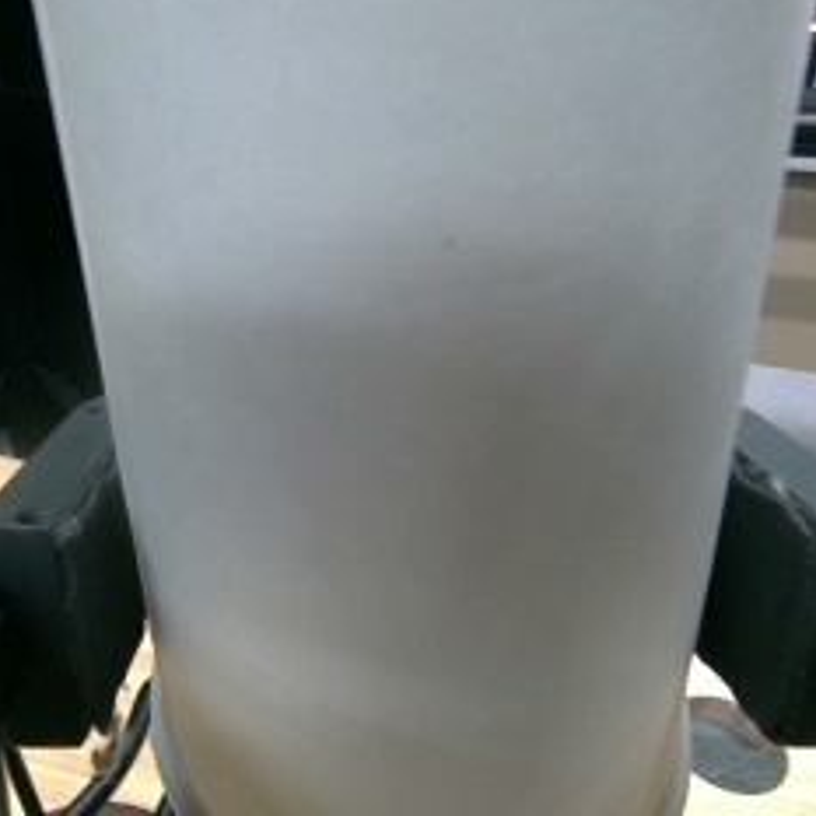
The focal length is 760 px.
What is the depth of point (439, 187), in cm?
4.6
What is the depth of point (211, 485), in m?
0.060
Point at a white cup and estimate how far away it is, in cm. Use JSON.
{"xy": [425, 397], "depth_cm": 5.1}
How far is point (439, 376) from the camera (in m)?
0.051
